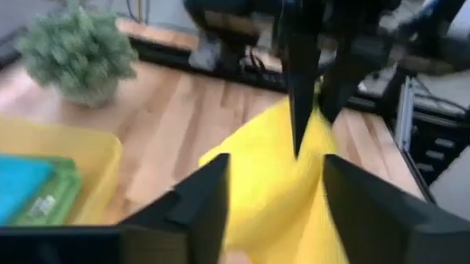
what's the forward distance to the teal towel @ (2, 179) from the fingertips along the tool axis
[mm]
161
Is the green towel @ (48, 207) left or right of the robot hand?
left
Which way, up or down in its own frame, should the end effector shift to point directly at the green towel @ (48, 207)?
down
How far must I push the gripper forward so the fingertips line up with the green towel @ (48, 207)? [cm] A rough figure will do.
15
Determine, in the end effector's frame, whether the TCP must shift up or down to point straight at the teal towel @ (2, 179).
down
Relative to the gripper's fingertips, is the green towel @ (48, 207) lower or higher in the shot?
lower
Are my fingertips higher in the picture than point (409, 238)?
yes
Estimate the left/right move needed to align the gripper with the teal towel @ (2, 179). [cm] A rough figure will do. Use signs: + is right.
-27
